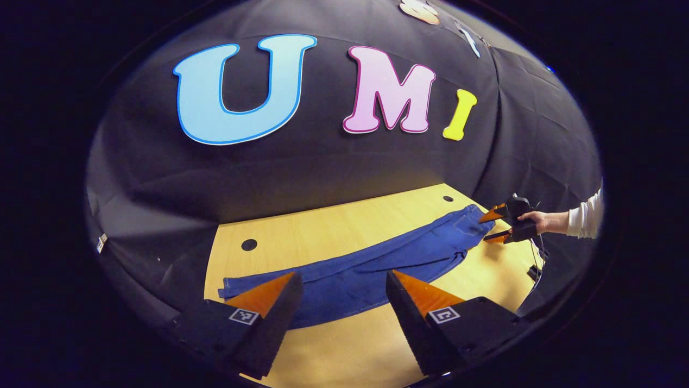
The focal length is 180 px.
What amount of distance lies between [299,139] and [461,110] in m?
0.643

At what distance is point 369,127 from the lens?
1.499 feet

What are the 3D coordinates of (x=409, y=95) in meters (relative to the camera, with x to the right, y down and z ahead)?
(0.193, -0.332, 0.414)

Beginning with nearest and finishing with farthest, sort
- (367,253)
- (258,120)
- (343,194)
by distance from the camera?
(258,120) < (367,253) < (343,194)

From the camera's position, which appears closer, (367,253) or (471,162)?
(367,253)

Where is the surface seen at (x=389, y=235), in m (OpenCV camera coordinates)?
(0.143, 0.149, 0.521)

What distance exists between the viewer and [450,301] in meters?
0.075

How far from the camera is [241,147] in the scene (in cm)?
35.9

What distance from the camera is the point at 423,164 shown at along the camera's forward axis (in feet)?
2.184

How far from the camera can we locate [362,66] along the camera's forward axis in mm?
314

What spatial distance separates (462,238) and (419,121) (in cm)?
47.7

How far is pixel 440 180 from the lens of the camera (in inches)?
31.69

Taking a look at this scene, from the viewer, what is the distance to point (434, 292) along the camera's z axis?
93 millimetres

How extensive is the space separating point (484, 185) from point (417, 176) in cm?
52.8

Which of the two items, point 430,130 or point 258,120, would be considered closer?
point 258,120

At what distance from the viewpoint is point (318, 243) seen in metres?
0.483

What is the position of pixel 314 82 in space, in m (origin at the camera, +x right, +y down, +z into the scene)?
(-0.067, -0.289, 0.316)

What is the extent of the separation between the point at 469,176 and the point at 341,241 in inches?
36.33

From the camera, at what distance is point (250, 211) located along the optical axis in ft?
1.705

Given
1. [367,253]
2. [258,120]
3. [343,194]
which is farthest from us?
[343,194]

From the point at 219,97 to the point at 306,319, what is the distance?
1.837 ft

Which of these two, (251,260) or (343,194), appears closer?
(251,260)

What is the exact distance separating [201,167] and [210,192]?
9.7cm
